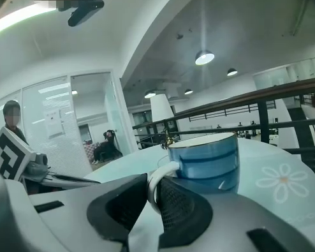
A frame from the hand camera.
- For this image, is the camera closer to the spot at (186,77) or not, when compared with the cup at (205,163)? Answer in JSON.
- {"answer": false}
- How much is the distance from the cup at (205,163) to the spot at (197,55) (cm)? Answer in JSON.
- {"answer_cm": 258.3}
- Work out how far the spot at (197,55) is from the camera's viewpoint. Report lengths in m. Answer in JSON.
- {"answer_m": 1.858}
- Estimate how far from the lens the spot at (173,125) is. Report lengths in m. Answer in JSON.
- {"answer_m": 6.314}
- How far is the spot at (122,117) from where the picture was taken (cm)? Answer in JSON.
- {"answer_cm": 187.5}
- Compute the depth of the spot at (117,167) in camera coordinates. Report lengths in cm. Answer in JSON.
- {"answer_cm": 52.5}
